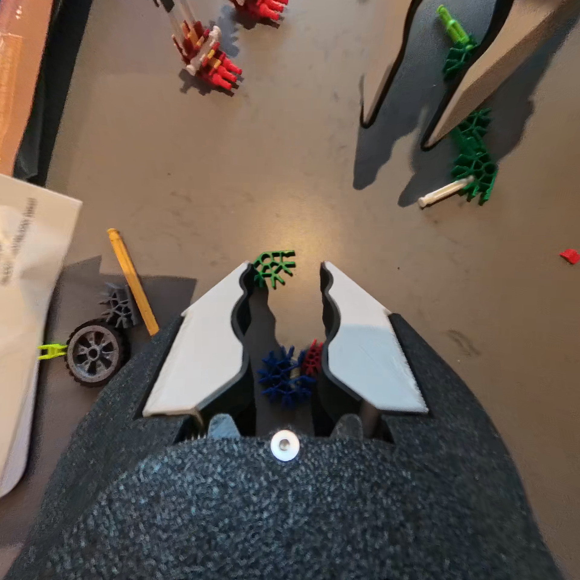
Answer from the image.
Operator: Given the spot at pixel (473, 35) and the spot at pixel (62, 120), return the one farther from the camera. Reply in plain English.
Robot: Of the pair the spot at pixel (473, 35) and the spot at pixel (62, 120), the one farther out is the spot at pixel (62, 120).
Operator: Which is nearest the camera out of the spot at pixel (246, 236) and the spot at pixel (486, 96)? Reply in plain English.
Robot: Looking at the spot at pixel (246, 236) and the spot at pixel (486, 96), what sits nearer the lens is the spot at pixel (486, 96).
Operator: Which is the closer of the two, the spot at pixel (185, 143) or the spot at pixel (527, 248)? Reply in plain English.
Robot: Between the spot at pixel (185, 143) and the spot at pixel (527, 248), the lens is nearest to the spot at pixel (527, 248).
